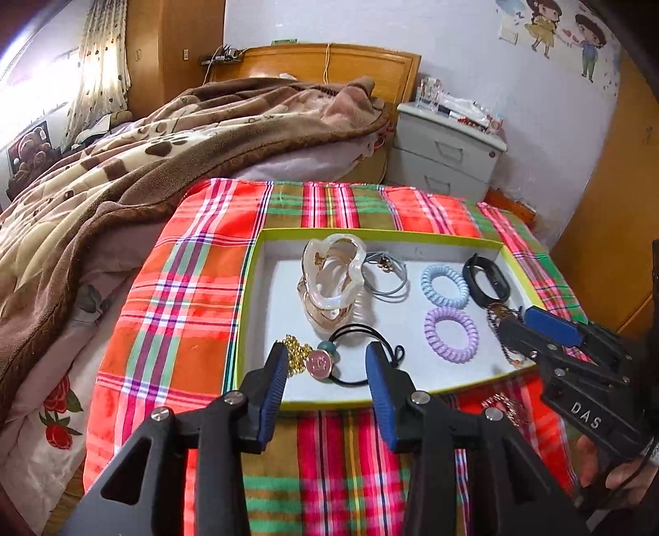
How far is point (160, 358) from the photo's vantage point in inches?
6.27

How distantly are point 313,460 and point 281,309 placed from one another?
119 mm

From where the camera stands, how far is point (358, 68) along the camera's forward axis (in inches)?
36.21

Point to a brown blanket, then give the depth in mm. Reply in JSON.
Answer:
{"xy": [165, 165], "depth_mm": 344}

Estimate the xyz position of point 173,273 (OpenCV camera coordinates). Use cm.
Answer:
(-14.7, -0.9, 21.3)

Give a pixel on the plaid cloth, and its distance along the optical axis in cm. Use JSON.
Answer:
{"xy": [185, 330], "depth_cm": 17.9}

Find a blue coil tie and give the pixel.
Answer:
(445, 285)

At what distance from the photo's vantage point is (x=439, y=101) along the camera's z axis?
29.26 inches

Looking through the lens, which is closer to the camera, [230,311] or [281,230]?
[230,311]

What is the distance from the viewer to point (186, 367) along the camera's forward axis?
0.524 feet

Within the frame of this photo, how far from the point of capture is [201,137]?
1.846 feet

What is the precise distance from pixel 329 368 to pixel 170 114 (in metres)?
1.240

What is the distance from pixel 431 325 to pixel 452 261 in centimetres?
10.5

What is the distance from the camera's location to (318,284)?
7.19 inches

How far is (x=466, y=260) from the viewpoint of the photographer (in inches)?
10.21

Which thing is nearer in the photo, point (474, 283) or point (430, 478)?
point (430, 478)

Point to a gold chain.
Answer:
(297,356)

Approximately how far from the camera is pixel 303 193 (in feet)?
1.064

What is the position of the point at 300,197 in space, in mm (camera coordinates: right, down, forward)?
(-33, -111, 314)

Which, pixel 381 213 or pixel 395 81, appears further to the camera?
pixel 395 81

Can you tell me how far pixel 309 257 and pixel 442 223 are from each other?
0.209 m

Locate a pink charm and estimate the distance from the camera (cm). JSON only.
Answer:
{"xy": [319, 364], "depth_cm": 16.4}

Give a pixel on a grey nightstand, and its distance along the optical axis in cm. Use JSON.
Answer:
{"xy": [445, 153], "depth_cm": 72.4}
